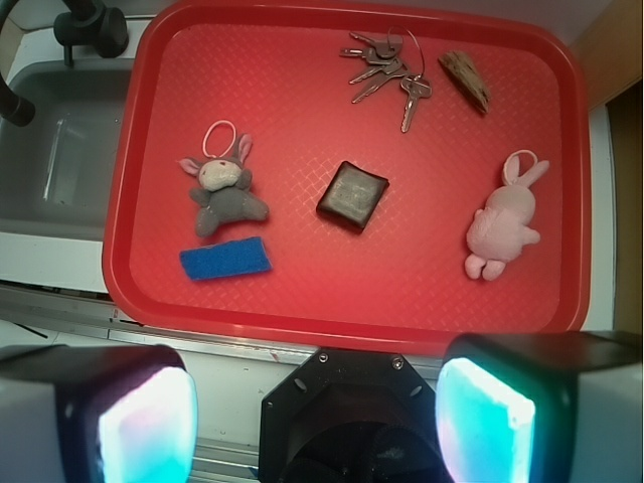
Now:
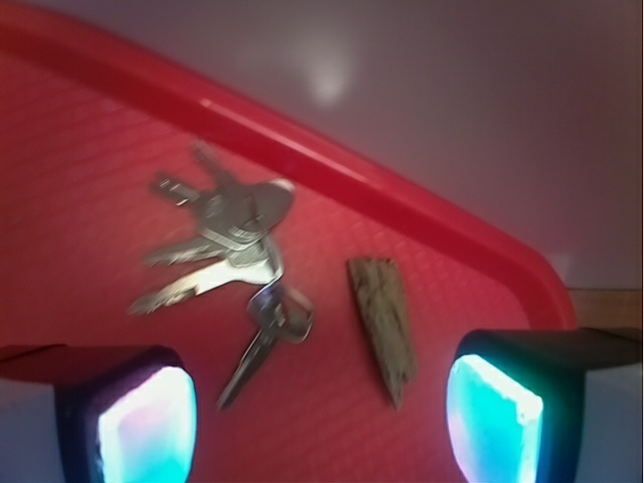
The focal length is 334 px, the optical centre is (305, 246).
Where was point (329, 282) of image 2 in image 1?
[433, 68]
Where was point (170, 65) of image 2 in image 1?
[332, 1]
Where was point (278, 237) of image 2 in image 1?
[403, 56]
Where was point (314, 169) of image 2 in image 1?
[408, 21]
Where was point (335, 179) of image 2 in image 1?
[419, 22]
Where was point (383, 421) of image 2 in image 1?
[483, 122]
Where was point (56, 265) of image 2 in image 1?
[316, 94]
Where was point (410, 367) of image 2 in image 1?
[485, 87]
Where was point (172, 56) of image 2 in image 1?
out of view
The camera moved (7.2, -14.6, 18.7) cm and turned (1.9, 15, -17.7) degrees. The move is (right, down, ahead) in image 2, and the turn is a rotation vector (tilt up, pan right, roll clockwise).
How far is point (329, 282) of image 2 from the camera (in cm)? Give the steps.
In image 1: (433, 68)
Lens distortion: small
With the camera's turn undone = (433, 68) rotated by (-1.9, -15, 17.7) degrees = (381, 125)
Shift in y = 125 - 282 = -157 px
Pixels from centre = 125 - 246 = -121 px
Depth = (focal length · move down - pixels from centre · move ahead) / shift = (334 · (-14.6) - (-121) · 18.7) / (-157) = (-4876.4 - (-2262.7)) / (-157) = -2613.7 / (-157) = 16.6 cm
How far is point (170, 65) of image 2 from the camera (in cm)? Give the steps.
In image 1: (332, 1)
Lens distortion: too large to triangulate
Depth ≈ 13.8 cm
